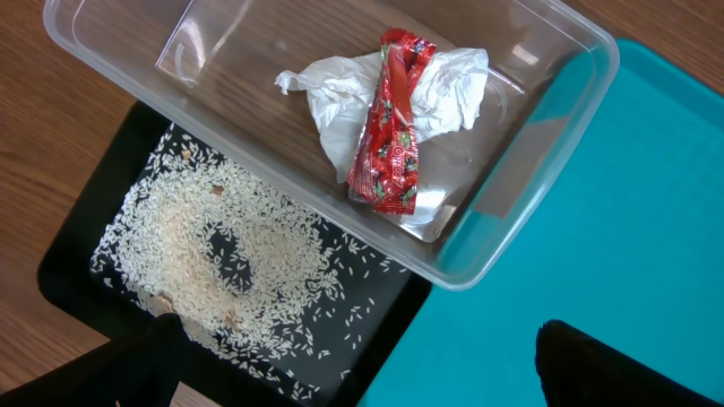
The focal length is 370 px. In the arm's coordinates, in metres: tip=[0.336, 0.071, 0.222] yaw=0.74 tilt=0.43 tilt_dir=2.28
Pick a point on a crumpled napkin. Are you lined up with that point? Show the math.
Crumpled napkin: at (341, 95)
Going straight down, the gripper lands at: (358, 237)
Offset right in the image: about -0.014 m
Offset up in the image: about 0.109 m
Image right, in the arm's axes = (cos(yaw), sin(yaw)) = (cos(0.74), sin(0.74)) = (0.738, 0.674)
Image up, in the arm's axes = (-sin(yaw), cos(yaw)) = (-0.674, 0.738)
Move = offset right * image right + offset up * image up = -0.014 * (0.738, 0.674) + 0.109 * (-0.674, 0.738) = (-0.084, 0.071) m
Goal = tip + move = (0.336, 0.071) + (-0.084, 0.071) = (0.252, 0.142) m
Length of the move = sqrt((-0.084)^2 + 0.071^2) = 0.110 m
Lined up (within 0.02 m)? 0.110 >= 0.02, so no
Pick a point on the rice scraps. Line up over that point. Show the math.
Rice scraps: at (216, 254)
Going straight down, the gripper lands at: (358, 237)
Offset right in the image: about -0.125 m
Offset up in the image: about -0.016 m
Image right, in the arm's axes = (cos(yaw), sin(yaw)) = (cos(0.74), sin(0.74)) = (0.738, 0.674)
Image up, in the arm's axes = (-sin(yaw), cos(yaw)) = (-0.674, 0.738)
Move = offset right * image right + offset up * image up = -0.125 * (0.738, 0.674) + (-0.016) * (-0.674, 0.738) = (-0.081, -0.096) m
Goal = tip + move = (0.336, 0.071) + (-0.081, -0.096) = (0.255, -0.025) m
Length of the move = sqrt((-0.081)^2 + (-0.096)^2) = 0.126 m
Lined up before moving (within 0.02 m)? 0.126 >= 0.02, so no
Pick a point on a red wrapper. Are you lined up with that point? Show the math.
Red wrapper: at (390, 126)
Going straight down, the gripper lands at: (358, 237)
Offset right in the image: about 0.021 m
Offset up in the image: about 0.085 m
Image right, in the arm's axes = (cos(yaw), sin(yaw)) = (cos(0.74), sin(0.74)) = (0.738, 0.674)
Image up, in the arm's axes = (-sin(yaw), cos(yaw)) = (-0.674, 0.738)
Move = offset right * image right + offset up * image up = 0.021 * (0.738, 0.674) + 0.085 * (-0.674, 0.738) = (-0.042, 0.077) m
Goal = tip + move = (0.336, 0.071) + (-0.042, 0.077) = (0.294, 0.148) m
Length of the move = sqrt((-0.042)^2 + 0.077^2) = 0.088 m
Lined up (within 0.02 m)? 0.088 >= 0.02, so no
